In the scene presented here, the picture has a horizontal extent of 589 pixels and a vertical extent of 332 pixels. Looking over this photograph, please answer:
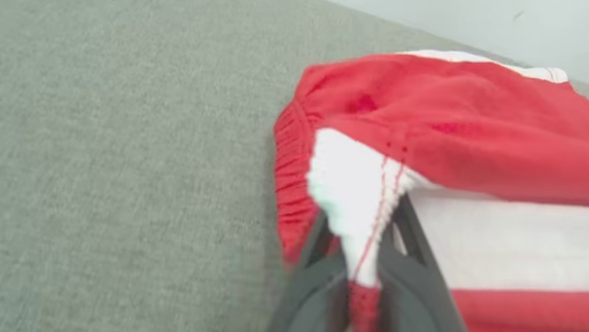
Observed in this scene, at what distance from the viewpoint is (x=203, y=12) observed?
317 millimetres

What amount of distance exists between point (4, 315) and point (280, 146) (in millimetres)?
123

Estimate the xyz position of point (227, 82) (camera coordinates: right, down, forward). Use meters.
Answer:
(-0.035, -0.045, 0.260)

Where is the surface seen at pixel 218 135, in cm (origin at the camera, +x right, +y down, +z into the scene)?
(-3.5, -1.4, 22.8)

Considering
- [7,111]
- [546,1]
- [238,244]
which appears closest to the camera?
[238,244]

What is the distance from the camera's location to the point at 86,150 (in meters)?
0.206

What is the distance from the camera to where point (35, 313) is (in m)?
0.159

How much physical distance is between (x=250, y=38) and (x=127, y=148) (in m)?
0.125

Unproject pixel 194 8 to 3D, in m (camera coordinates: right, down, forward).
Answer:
(-0.064, -0.102, 0.318)

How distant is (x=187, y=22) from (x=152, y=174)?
13.3cm

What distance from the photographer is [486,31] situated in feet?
1.895

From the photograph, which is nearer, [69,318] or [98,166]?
[69,318]

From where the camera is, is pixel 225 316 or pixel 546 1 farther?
pixel 546 1

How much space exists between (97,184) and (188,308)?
65 mm

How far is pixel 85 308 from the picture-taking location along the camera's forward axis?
0.162m

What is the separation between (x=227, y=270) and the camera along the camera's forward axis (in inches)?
7.12

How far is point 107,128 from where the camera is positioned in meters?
0.217

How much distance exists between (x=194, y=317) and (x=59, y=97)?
0.406 feet

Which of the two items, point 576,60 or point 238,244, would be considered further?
point 576,60

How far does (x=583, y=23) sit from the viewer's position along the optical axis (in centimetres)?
55.9

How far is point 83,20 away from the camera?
27.6cm

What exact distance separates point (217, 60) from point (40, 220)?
0.434 ft

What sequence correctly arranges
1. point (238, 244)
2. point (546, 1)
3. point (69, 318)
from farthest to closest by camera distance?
point (546, 1) → point (238, 244) → point (69, 318)
